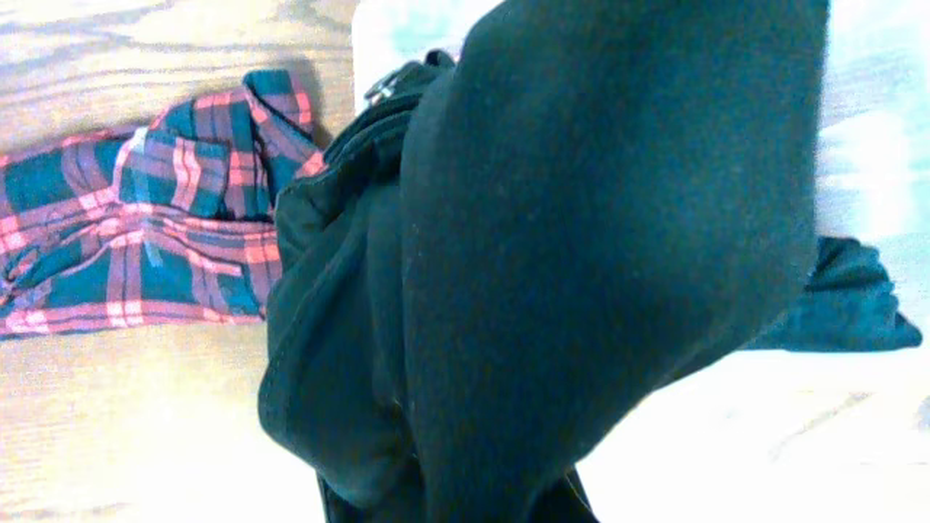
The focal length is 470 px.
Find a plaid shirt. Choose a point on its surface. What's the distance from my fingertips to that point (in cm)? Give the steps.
Where the fingertips would meet: at (464, 429), depth ≈ 9.5 cm
Plaid shirt: at (146, 218), depth ≈ 39.8 cm
Forward = object depth - fingertip depth = 39.8 - 9.5 = 30.3 cm
Right of the fingertips ≈ -27.4 cm
Down from the fingertips ≈ -7.1 cm
Distance = sqrt(forward^2 + right^2 + down^2) = sqrt(30.3^2 + (-27.4)^2 + (-7.1)^2) = 41.5 cm
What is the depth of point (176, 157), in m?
0.390
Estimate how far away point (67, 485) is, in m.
0.425
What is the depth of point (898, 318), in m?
0.322
